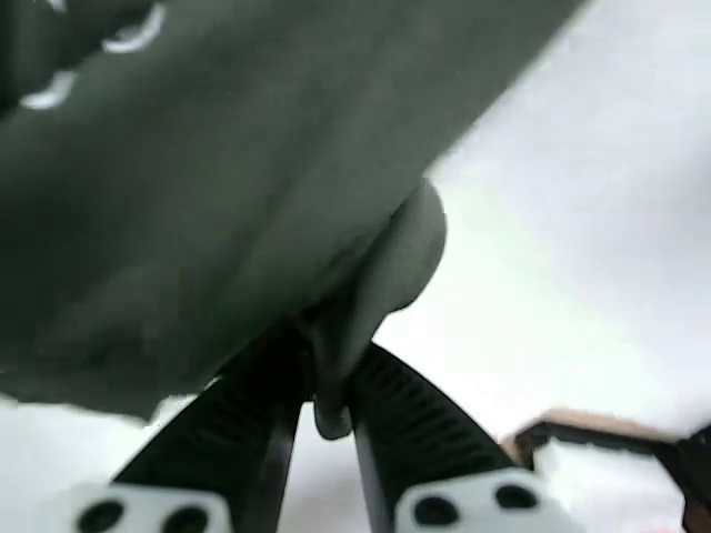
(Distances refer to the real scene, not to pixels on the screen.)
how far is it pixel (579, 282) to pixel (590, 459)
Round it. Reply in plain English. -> 8 cm
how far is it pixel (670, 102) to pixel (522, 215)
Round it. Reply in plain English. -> 5 cm
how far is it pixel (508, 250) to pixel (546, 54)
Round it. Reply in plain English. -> 6 cm
